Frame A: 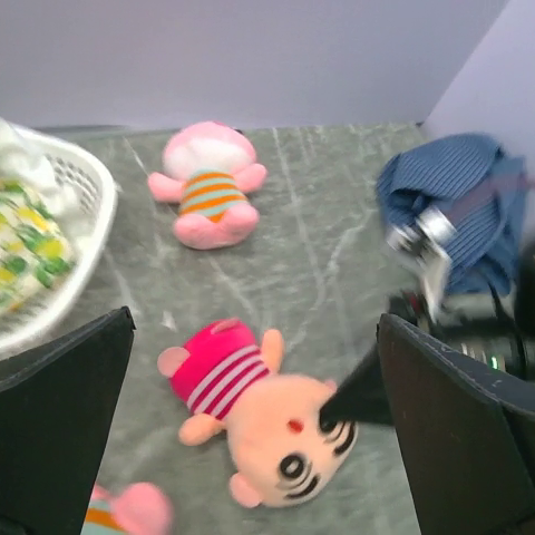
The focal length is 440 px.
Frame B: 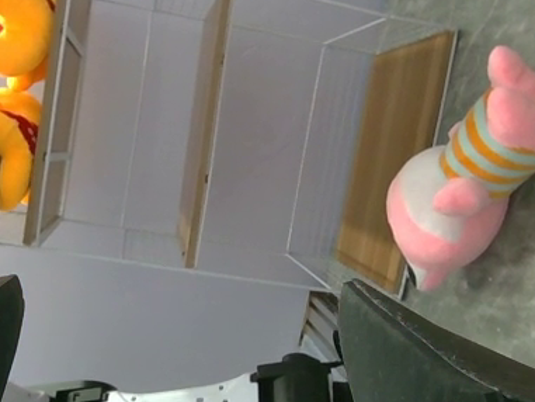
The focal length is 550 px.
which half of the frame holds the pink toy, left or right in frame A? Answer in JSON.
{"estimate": "left"}
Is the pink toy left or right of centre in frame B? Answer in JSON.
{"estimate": "right"}
